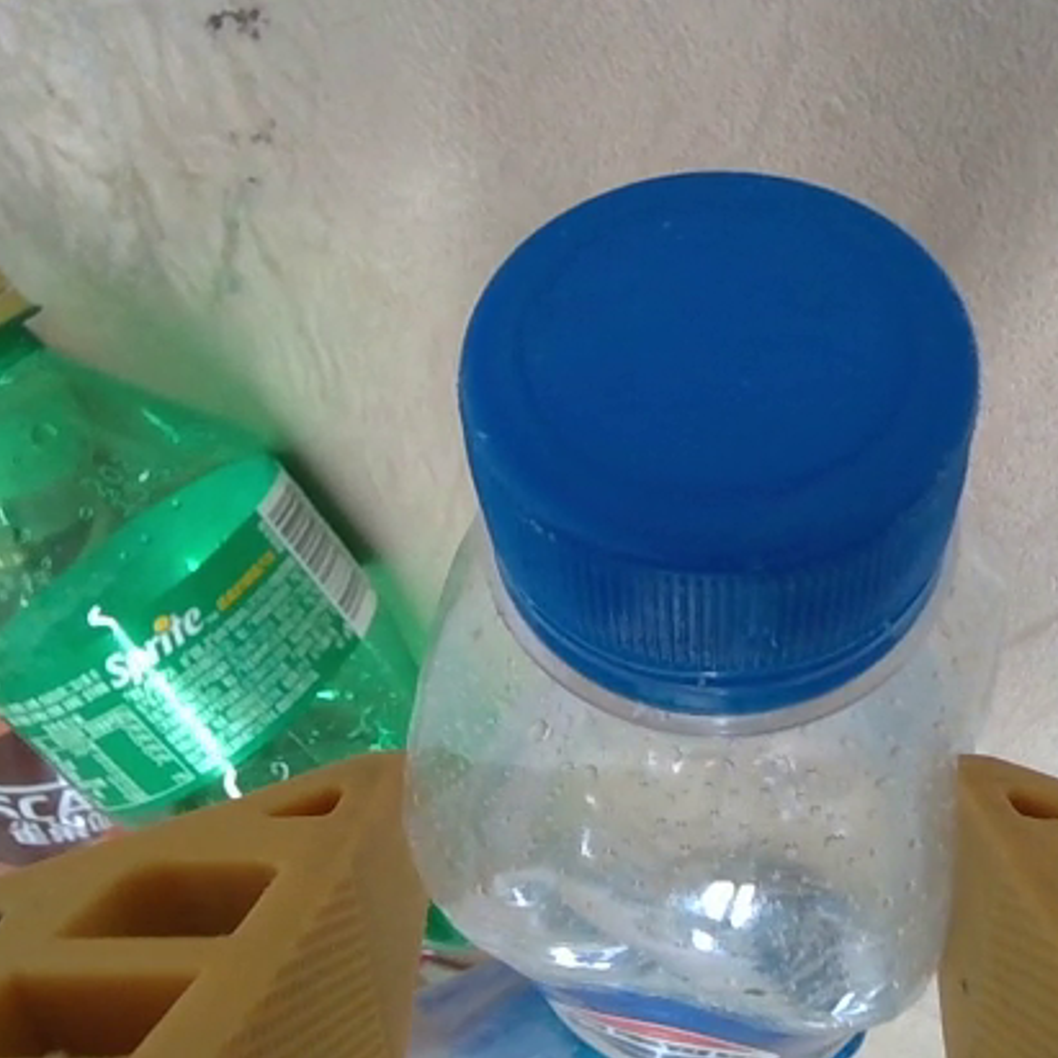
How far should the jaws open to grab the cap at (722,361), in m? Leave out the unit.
0.031

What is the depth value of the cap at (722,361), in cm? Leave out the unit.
6.4

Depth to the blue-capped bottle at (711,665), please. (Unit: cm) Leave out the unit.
6.5

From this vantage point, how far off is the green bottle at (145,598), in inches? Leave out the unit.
6.3

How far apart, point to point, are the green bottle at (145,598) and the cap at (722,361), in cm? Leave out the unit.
13.4

